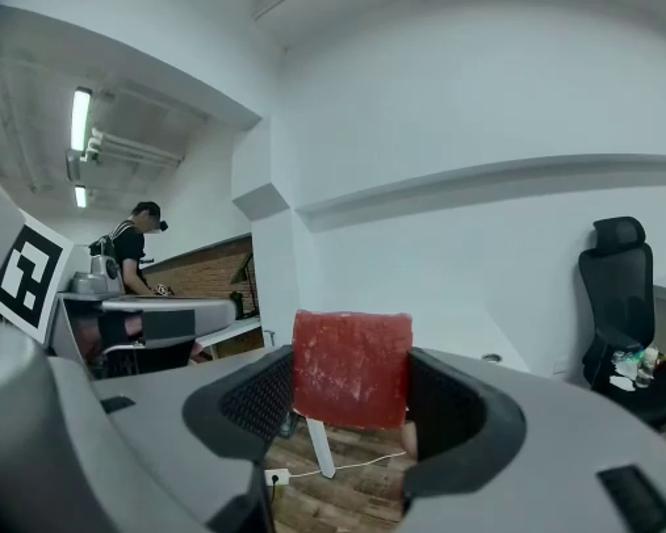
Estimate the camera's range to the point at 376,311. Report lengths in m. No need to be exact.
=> I'd estimate 1.16m.
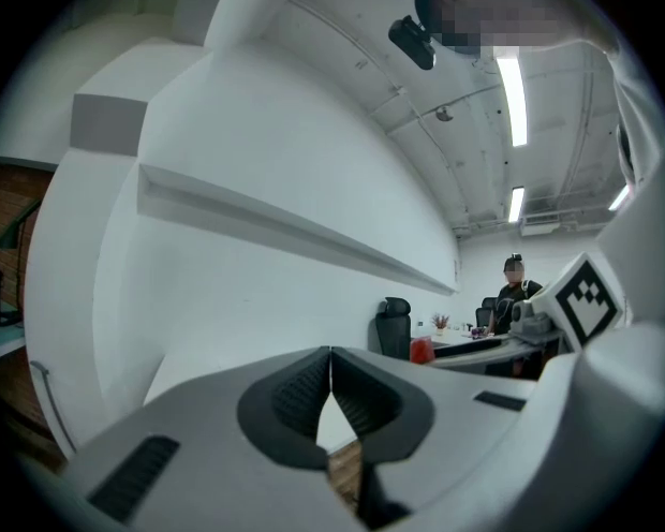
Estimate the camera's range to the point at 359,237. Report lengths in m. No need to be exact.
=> I'd estimate 1.03m.
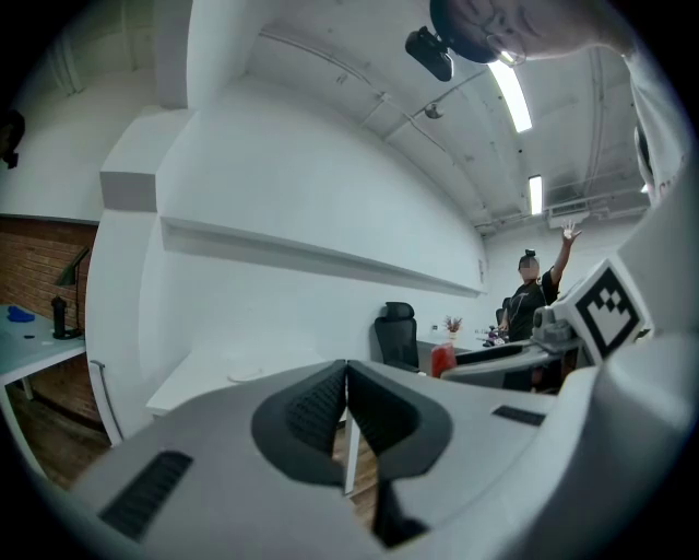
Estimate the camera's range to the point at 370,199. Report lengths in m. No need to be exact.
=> I'd estimate 1.38m.
